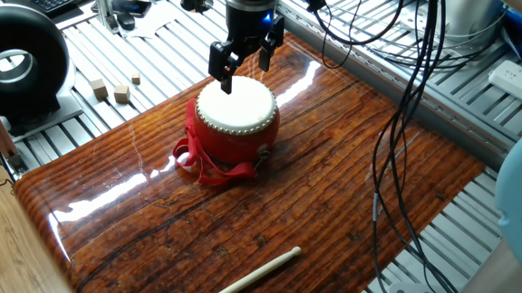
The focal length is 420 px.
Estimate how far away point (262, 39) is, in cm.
66.9
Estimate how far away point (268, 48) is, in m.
0.701
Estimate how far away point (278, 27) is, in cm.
69.2
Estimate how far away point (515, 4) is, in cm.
35.7
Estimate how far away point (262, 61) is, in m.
0.749
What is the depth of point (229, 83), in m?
0.699
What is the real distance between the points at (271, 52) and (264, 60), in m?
0.024
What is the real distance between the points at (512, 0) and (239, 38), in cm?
37.0
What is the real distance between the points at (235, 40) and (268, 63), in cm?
11.7
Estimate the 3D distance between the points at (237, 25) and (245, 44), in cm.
4.3
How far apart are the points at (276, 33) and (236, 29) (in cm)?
10.6
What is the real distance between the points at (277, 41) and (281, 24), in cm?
3.2
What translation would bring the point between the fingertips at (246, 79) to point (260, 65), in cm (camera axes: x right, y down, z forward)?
2.7, -2.8, 1.9
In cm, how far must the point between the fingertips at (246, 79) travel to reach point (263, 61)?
4.5
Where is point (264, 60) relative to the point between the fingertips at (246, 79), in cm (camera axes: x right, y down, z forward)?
3.2, -3.4, 0.2
